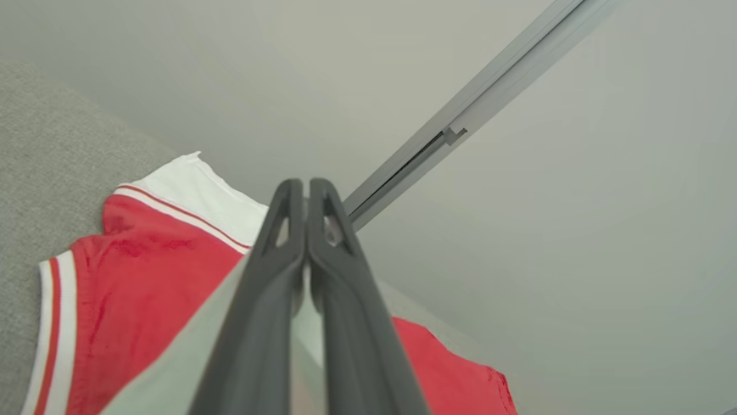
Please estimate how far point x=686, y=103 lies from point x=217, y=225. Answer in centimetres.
72.7 cm

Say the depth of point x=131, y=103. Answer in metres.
0.593 m

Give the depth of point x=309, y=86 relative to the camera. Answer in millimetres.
604 mm

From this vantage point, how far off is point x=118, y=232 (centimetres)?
23.0 cm

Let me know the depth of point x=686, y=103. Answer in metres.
0.673 m

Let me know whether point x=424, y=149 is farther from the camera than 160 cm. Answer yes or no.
No

